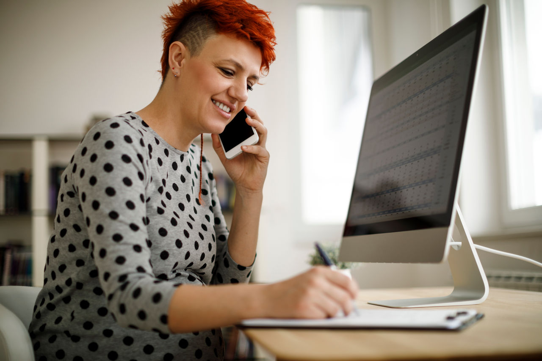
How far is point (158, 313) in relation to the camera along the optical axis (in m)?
0.61

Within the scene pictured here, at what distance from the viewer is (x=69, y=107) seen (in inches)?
122

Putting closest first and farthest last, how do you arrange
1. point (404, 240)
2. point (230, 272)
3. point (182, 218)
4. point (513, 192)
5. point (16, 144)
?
1. point (404, 240)
2. point (182, 218)
3. point (230, 272)
4. point (513, 192)
5. point (16, 144)

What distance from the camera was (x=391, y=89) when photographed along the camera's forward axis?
106 centimetres

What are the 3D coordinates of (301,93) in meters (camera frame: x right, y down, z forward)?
(0.23, -0.66, 3.29)

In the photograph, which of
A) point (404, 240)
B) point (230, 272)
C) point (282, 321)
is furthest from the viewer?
point (230, 272)

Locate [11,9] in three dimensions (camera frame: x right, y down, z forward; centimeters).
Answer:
(-188, -124, 313)

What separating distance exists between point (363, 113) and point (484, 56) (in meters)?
1.20

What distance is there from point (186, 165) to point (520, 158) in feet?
5.54

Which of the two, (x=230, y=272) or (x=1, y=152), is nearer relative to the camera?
(x=230, y=272)

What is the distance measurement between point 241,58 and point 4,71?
8.94 ft

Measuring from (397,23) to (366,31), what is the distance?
27 centimetres

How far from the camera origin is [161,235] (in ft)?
2.99

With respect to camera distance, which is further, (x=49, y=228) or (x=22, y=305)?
(x=49, y=228)

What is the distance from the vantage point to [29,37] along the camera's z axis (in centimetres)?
311

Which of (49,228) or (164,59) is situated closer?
(164,59)

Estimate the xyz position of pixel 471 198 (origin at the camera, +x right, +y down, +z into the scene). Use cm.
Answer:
(101, 9, 218)

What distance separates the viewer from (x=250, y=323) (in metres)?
0.59

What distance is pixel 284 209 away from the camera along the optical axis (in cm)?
312

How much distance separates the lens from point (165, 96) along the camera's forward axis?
111cm

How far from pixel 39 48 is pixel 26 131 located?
24.2 inches

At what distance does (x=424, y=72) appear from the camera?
94cm

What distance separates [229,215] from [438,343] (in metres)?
2.60
